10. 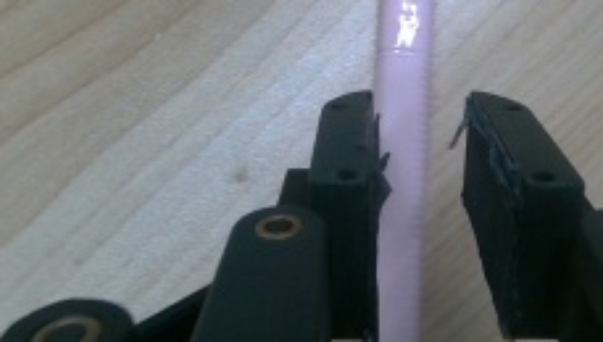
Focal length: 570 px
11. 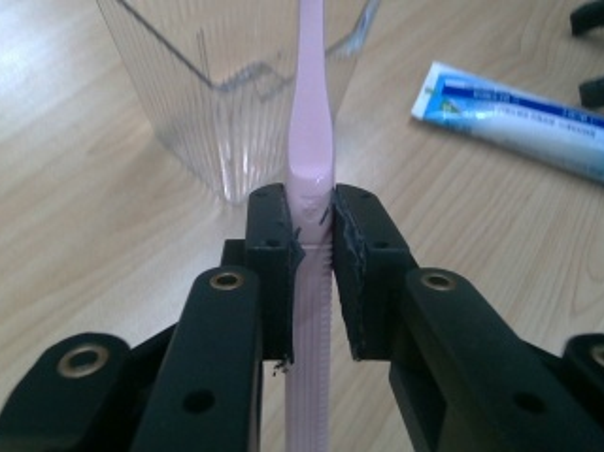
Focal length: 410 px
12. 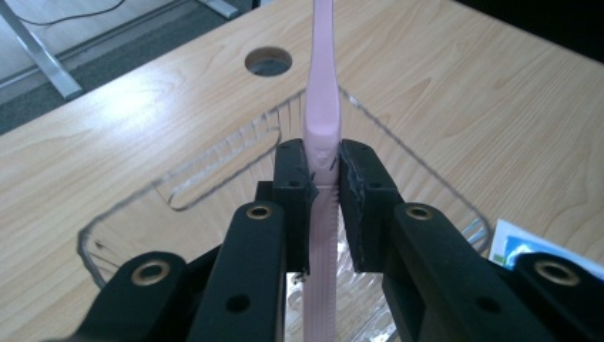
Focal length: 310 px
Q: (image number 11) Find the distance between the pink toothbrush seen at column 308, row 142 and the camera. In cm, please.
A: 9.6 cm
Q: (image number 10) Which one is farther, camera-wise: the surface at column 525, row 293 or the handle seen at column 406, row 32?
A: the handle seen at column 406, row 32
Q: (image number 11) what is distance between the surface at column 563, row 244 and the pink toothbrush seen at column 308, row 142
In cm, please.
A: 24.0 cm
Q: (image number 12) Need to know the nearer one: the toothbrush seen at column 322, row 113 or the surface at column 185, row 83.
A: the toothbrush seen at column 322, row 113
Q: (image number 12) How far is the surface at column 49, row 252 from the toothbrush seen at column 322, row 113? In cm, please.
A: 22.0 cm
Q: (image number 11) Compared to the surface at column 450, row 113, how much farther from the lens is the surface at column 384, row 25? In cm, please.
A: 5.0 cm
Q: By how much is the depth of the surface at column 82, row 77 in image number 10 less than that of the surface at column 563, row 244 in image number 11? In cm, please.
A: 12.7 cm
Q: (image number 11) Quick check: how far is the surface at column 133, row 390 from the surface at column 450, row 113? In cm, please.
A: 27.5 cm
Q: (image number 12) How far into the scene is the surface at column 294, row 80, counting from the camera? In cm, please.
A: 30.4 cm
